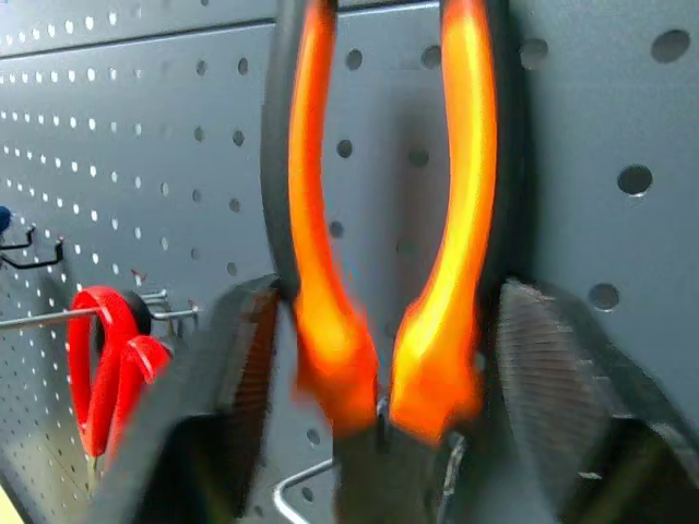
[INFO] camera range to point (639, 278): 9.3 cm.
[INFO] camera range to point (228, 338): 7.0 cm.
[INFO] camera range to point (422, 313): 8.4 cm.
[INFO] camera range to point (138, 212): 20.7 cm.
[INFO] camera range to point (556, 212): 10.0 cm.
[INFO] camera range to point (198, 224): 17.8 cm.
